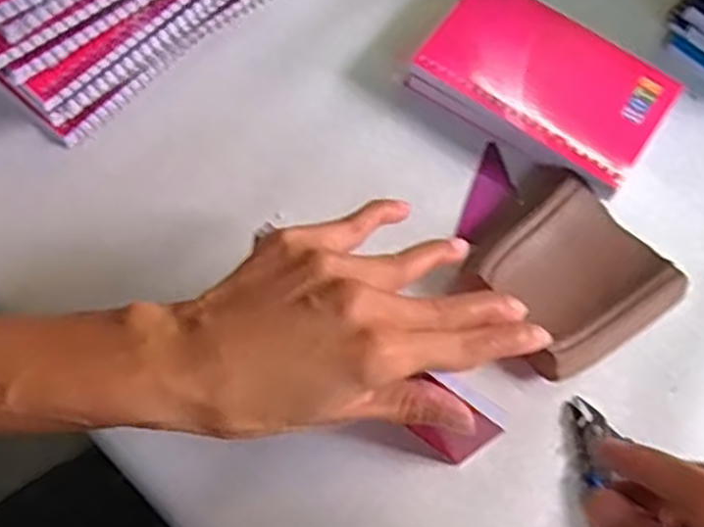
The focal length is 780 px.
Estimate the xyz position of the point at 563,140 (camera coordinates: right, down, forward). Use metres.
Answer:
(0.116, -0.067, 0.435)

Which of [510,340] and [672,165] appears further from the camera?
[672,165]

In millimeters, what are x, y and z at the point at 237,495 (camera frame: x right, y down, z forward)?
(-56, 113, 373)

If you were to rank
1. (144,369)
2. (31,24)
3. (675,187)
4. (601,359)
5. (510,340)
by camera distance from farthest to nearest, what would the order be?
(675,187) → (601,359) → (31,24) → (510,340) → (144,369)

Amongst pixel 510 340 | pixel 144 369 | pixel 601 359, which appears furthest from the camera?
pixel 601 359

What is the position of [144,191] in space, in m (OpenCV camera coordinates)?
(-0.117, -0.040, 0.432)

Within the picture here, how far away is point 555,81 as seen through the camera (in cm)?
44.6

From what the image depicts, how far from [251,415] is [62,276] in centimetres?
18.1

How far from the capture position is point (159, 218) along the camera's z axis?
1.411 ft

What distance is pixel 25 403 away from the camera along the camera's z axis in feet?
0.938

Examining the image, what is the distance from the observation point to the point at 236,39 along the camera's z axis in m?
0.466

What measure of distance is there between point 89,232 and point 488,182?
227 millimetres

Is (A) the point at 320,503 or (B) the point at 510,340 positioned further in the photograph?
(A) the point at 320,503

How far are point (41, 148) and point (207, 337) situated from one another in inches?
8.19

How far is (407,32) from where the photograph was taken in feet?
1.578

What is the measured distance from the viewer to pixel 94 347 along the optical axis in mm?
293

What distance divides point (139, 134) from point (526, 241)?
224 mm

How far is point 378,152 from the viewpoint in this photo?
45.3 centimetres

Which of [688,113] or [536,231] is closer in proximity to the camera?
[536,231]

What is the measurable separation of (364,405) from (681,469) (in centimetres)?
11.6

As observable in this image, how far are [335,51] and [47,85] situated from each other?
0.560ft

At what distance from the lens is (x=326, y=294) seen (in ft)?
0.979

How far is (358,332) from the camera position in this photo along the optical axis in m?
0.292
